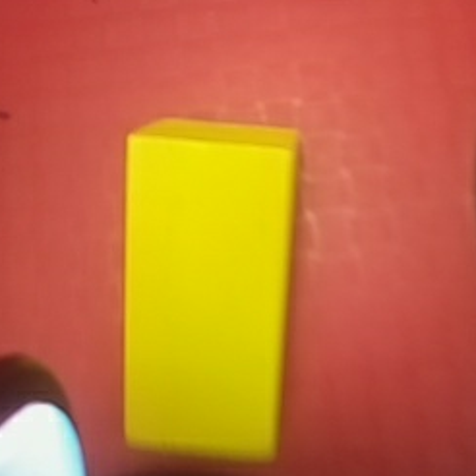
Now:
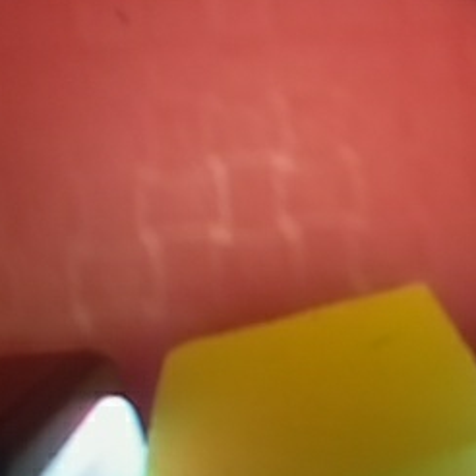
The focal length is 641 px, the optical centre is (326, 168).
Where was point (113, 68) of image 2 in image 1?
[89, 30]
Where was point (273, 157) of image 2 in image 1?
[177, 76]
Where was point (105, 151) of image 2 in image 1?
[85, 75]
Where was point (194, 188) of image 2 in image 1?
[133, 93]
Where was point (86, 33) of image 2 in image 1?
[75, 11]
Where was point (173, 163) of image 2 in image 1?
[121, 80]
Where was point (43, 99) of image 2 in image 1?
[52, 48]
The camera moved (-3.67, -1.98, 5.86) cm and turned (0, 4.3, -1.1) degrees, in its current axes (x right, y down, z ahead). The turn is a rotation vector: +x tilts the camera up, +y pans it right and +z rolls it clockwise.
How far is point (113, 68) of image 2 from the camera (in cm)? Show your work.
Same point in image 1: (89, 30)
Lens distortion: small
Without the rotation = (89, 30) rotated by (0, -4.3, 1.1) degrees = (35, 21)
Shift in x = 35 - 113 = -78 px
Pixels from centre = 35 - 326 = -291 px
Depth = (focal length * move right - pixels from centre * move ahead) / shift = (641 * (-3.67) - (-291) * 5.86) / (-78) = (-2352.47 - (-1705.26)) / (-78) = -647.21 / (-78) = 8.3 cm
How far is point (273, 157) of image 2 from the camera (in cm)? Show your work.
Same point in image 1: (177, 76)
Lens distortion: small
Without the rotation = (177, 76) rotated by (0, -4.3, 1.1) degrees = (127, 71)
Shift in x = 127 - 273 = -146 px
Pixels from centre = 127 - 326 = -199 px
Depth = (focal length * move right - pixels from centre * move ahead) / shift = (641 * (-3.67) - (-199) * 5.86) / (-146) = (-2352.47 - (-1166.14)) / (-146) = -1186.33 / (-146) = 8.1 cm
